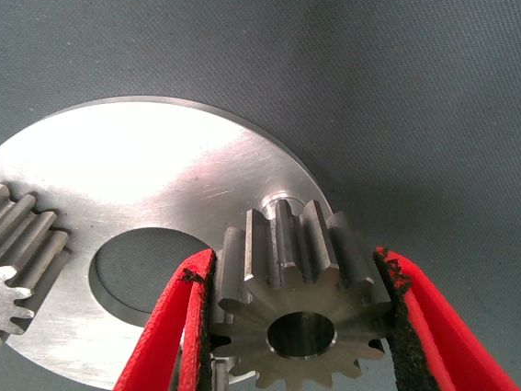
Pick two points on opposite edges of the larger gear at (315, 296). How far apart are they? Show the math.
Physical size ≈ 3.7 cm
Endpoints: (216, 288), (389, 303)
Size in pixels = sqrt((389 - 216)^2 + (303 - 288)^2) = 174 px
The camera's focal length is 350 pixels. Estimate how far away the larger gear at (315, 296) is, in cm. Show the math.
Distance from the camera = focal length * physical size / size in pixels = 350 * 3.7 / 174 = 7.4 cm
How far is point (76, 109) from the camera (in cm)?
10.0
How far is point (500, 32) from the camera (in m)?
0.105
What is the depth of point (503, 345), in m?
0.175
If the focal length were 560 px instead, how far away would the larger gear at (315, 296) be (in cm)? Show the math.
Distance from the camera = focal length * physical size / size in pixels = 560 * 3.7 / 174 = 11.9 cm
